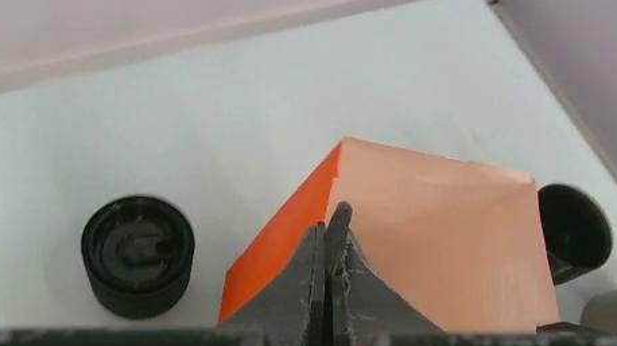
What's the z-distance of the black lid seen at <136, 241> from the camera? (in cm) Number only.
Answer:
45.4
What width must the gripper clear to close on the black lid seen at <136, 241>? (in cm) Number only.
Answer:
8.7
